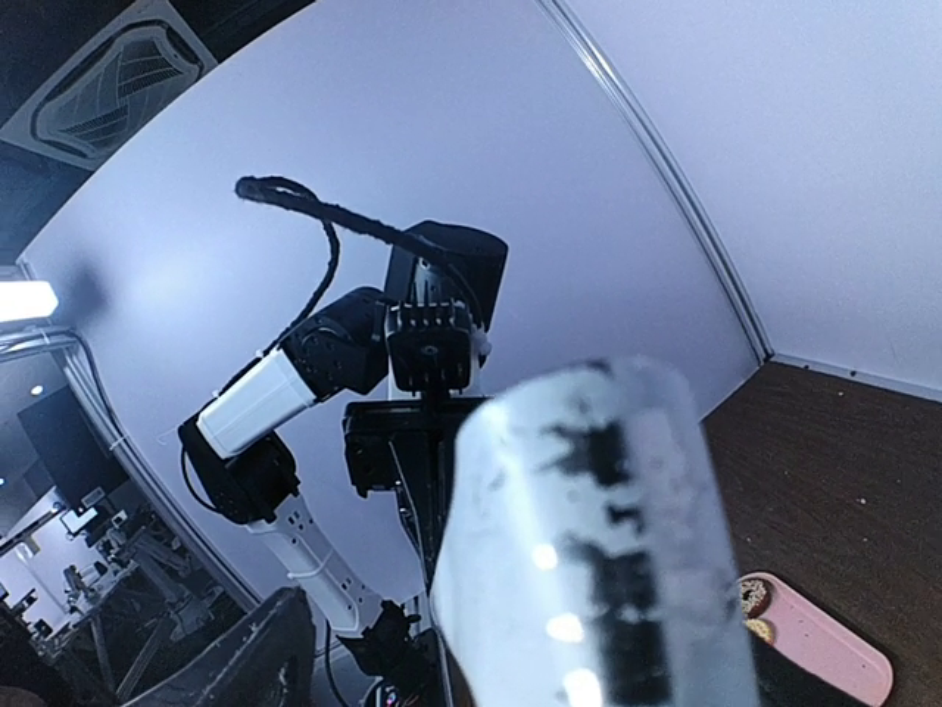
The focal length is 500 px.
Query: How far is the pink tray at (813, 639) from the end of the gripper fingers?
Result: ~17.0 in
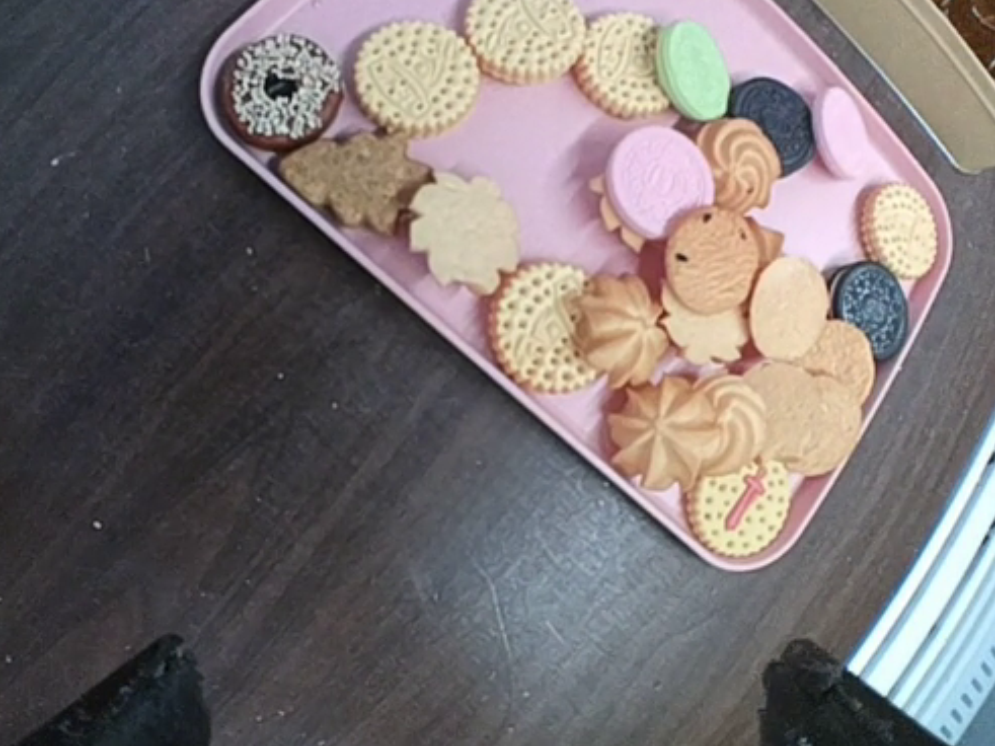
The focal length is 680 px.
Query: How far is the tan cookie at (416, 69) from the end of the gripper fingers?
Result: ~8.4 in
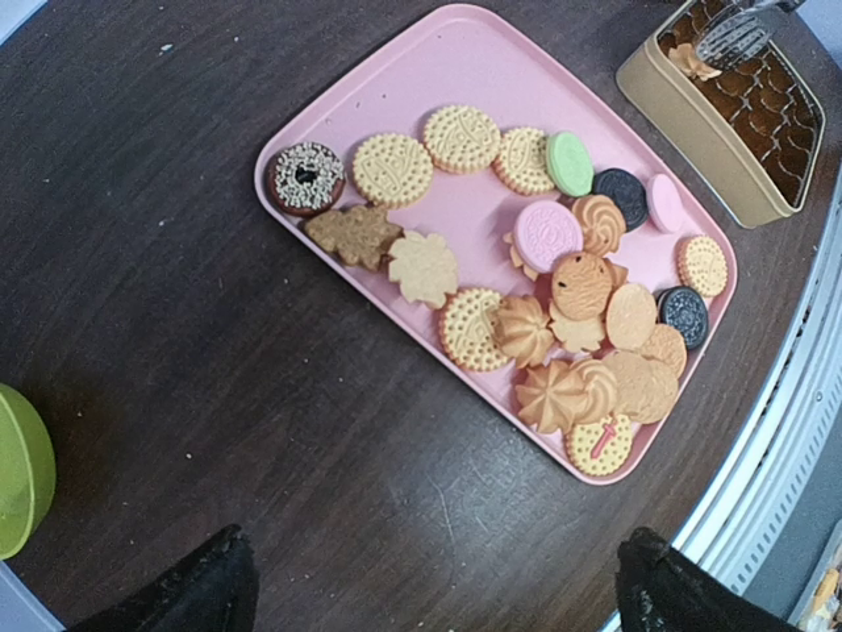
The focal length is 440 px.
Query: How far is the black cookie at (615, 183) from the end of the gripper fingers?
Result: ~10.5 in
